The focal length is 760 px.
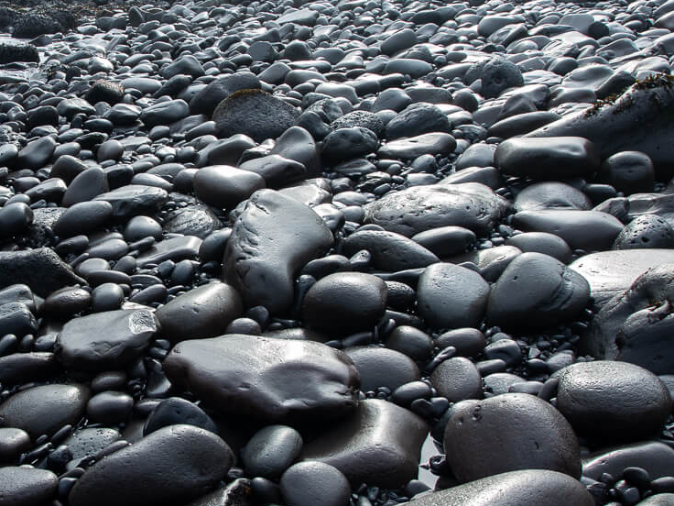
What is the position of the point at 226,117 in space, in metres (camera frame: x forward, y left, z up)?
(5.55, 0.81, 0.98)

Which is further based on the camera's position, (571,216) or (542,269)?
(571,216)

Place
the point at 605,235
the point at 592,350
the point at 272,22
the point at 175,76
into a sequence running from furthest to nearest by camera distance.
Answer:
the point at 272,22 → the point at 175,76 → the point at 605,235 → the point at 592,350

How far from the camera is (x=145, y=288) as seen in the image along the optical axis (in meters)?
3.44

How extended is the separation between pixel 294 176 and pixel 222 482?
271 centimetres

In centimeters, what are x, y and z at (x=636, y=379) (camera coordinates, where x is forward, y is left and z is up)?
(268, -87, -39)

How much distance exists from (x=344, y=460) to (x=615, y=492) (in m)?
0.72

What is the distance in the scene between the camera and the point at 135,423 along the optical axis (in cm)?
265

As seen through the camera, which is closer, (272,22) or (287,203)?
(287,203)

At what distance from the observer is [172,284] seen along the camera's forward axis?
3.53 metres

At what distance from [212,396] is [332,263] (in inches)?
43.0

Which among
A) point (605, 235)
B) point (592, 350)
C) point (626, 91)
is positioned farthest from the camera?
point (626, 91)

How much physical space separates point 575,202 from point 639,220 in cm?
41

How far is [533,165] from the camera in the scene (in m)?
4.45

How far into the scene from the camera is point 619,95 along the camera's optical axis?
478 cm

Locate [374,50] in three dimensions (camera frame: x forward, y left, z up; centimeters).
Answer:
(840, -31, 210)

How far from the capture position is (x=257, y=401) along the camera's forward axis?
8.37 feet

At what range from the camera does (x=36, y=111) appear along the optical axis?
622 centimetres

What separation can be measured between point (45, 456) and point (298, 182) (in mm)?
2659

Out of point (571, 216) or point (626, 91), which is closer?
point (571, 216)

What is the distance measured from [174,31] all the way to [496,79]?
6.51 metres

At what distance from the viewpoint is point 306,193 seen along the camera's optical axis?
4431 mm

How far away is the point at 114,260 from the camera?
12.3 ft
